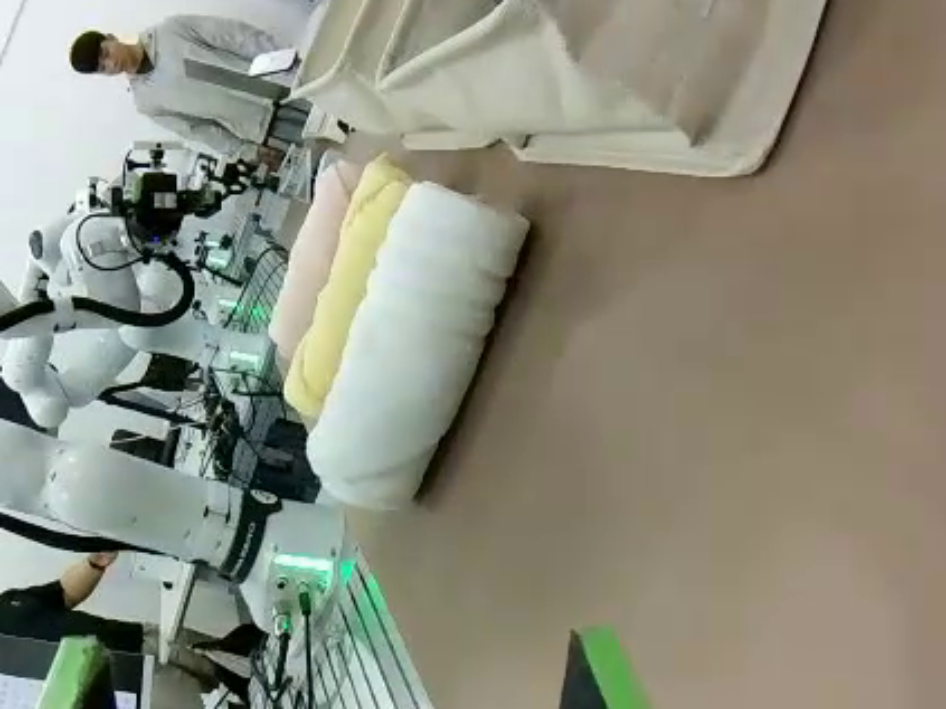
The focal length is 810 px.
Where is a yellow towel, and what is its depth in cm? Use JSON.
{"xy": [374, 186], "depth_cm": 62.8}
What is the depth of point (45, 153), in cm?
432.4
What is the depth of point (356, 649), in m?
0.932
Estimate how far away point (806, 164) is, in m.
0.279
